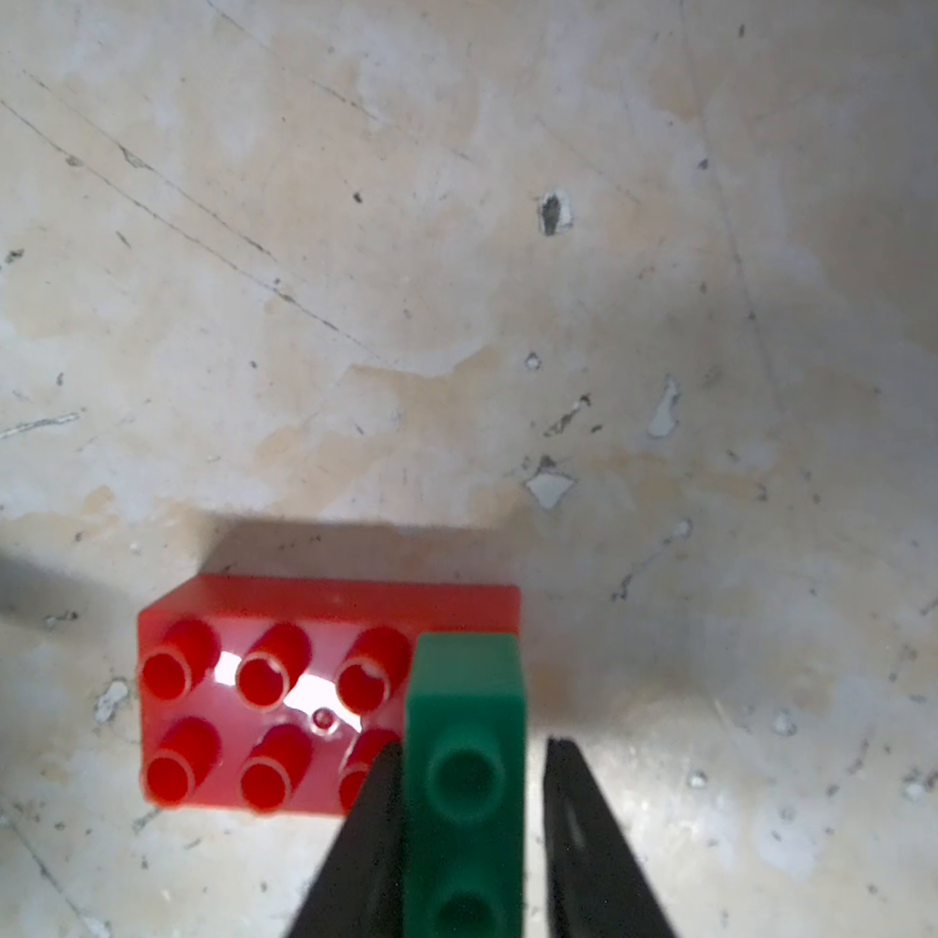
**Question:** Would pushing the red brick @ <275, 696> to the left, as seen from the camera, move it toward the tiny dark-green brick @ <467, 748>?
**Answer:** no

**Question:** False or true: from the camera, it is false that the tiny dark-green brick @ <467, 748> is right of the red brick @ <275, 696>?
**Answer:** false

